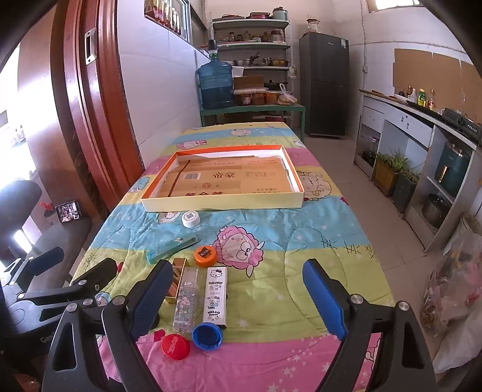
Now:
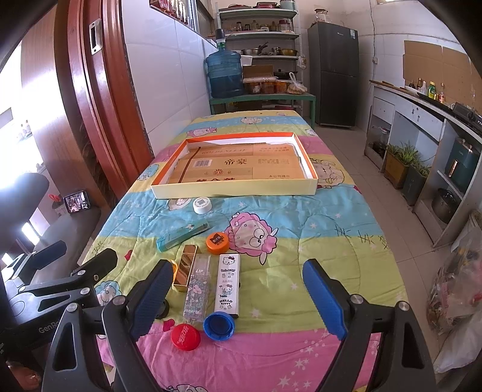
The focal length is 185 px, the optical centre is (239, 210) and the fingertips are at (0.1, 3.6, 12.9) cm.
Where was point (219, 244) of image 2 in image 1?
[207, 257]
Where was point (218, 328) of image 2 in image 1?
[206, 338]
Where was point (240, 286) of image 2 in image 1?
[227, 298]
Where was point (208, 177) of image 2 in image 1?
[196, 191]
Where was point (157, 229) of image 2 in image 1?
[147, 242]
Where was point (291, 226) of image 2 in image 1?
[277, 238]
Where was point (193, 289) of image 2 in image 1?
[182, 301]
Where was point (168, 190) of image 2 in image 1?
[158, 203]
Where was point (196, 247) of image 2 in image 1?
[184, 260]
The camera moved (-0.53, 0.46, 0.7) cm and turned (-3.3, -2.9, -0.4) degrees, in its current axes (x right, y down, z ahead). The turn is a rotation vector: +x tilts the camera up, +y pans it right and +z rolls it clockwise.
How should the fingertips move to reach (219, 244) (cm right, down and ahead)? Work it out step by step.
Match in image 1: (207, 257)
Lens distortion: small
With the camera's turn undone = (207, 257) rotated by (3.3, 2.9, 0.4) degrees = (217, 245)
Parallax in x = 217 - 219 = -2 px, too small to triangulate
Depth by eye: about 23.3 cm
Right of the camera = (x - centre x) * depth / focal length = (219 - 239) * 23.3 / 185 = -2.5 cm
Down from the camera = (y - centre y) * depth / focal length = (244 - 210) * 23.3 / 185 = 4.3 cm
Offset = (right, down, depth) - fingertips = (-2.5, 4.3, 23.3) - (0.1, 3.6, 12.9) = (-2.6, 0.7, 10.4) cm
Would the fingertips close on that exact spot? no
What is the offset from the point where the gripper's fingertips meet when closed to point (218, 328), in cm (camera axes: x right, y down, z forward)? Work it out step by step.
Match in image 1: (206, 338)
Lens distortion: too large to triangulate
Depth by eye: about 15.9 cm
Right of the camera: about -2.1 cm
Down from the camera: about 11.9 cm
Offset = (right, down, depth) - fingertips = (-2.1, 11.9, 15.9) - (0.1, 3.6, 12.9) = (-2.2, 8.3, 3.0) cm
Would the fingertips close on that exact spot? no
